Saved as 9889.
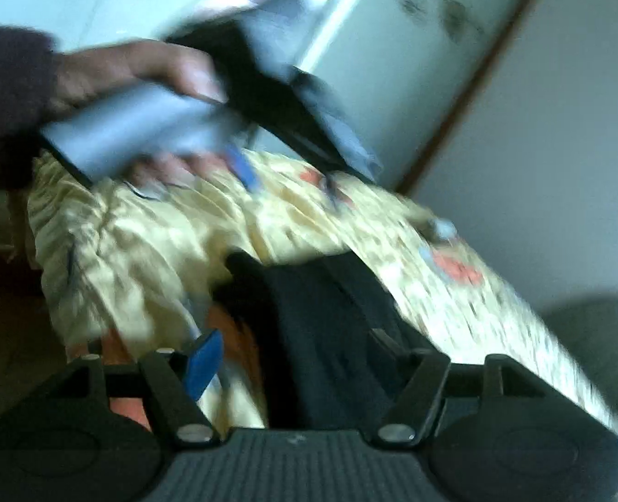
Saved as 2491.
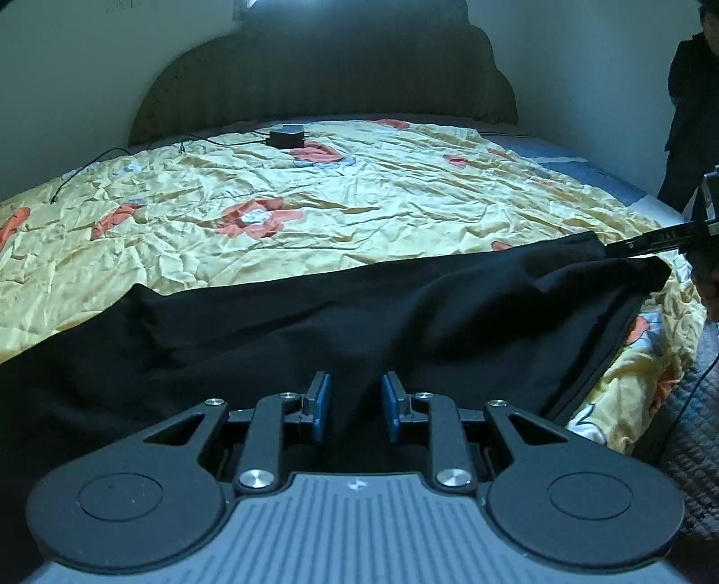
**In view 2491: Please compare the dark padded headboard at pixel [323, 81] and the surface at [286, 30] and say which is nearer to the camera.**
That's the surface at [286, 30].

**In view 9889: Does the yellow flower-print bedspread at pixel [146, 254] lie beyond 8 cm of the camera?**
Yes.

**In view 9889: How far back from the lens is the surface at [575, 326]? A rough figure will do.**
It's about 89 cm away.

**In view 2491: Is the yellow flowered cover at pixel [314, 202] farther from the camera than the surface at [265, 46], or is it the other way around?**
The surface at [265, 46] is farther.

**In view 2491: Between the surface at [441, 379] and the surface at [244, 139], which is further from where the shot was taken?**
The more distant is the surface at [244, 139].

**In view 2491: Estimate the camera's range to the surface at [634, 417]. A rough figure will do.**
About 17 cm.

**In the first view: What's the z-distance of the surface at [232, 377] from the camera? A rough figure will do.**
It's about 16 cm away.

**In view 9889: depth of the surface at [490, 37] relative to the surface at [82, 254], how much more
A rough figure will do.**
The surface at [490, 37] is farther by 88 cm.

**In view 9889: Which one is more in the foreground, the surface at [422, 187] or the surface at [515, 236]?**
The surface at [515, 236], by the look of it.

